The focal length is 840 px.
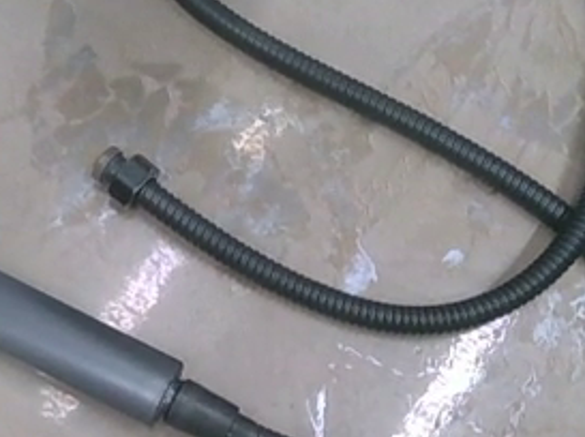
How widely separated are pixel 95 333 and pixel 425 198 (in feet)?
0.57

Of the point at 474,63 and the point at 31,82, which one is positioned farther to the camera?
the point at 474,63

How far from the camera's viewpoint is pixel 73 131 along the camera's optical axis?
1.293ft

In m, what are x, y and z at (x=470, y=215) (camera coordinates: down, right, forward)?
(0.000, 0.084, 0.420)

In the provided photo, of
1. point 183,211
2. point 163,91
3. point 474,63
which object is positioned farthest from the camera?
point 474,63

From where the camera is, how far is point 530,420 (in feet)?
1.29

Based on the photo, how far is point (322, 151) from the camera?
1.363ft

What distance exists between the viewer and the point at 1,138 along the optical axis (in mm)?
386

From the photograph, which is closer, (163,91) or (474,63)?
(163,91)

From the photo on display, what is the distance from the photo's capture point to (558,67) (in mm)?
455

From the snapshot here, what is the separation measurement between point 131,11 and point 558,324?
255mm

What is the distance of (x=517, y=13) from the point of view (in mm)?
460

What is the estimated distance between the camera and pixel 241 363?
1.230ft

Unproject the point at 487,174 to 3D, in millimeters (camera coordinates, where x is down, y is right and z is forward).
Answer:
(-20, 91, 418)

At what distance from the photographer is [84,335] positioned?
1.103ft

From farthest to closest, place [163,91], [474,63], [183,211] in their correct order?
[474,63] → [163,91] → [183,211]

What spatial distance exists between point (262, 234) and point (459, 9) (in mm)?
161

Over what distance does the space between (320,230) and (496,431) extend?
123mm

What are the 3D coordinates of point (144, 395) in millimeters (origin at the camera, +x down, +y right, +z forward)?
(71, -59, 327)

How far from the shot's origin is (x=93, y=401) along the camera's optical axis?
0.36 m

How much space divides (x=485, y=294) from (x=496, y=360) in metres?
0.03

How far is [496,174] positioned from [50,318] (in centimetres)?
22.0

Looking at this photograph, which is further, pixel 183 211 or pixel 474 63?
pixel 474 63
